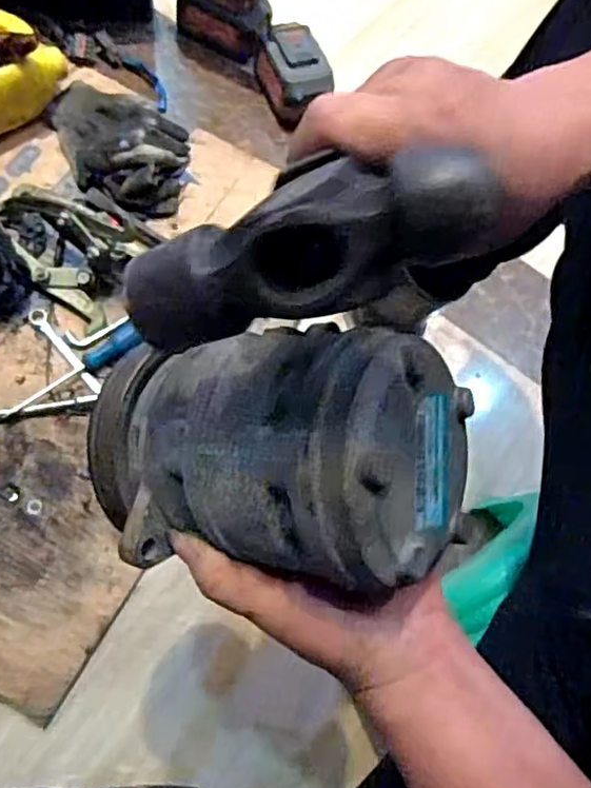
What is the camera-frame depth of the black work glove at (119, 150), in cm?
84.4
